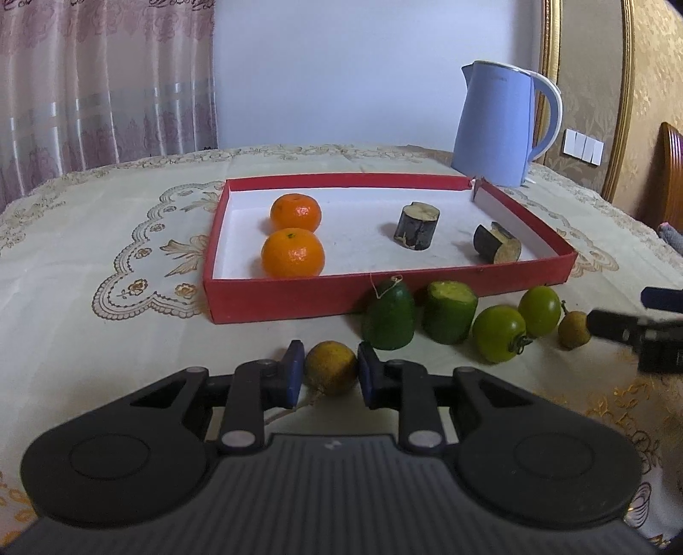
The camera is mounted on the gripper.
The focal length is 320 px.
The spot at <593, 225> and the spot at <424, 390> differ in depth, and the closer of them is the spot at <424, 390>.
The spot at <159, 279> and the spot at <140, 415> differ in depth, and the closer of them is the spot at <140, 415>.
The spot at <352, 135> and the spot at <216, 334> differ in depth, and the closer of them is the spot at <216, 334>.
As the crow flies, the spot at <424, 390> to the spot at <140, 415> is 7.6 cm.
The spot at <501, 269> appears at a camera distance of 20.9 cm.
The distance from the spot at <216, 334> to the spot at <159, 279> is 8.3 cm.
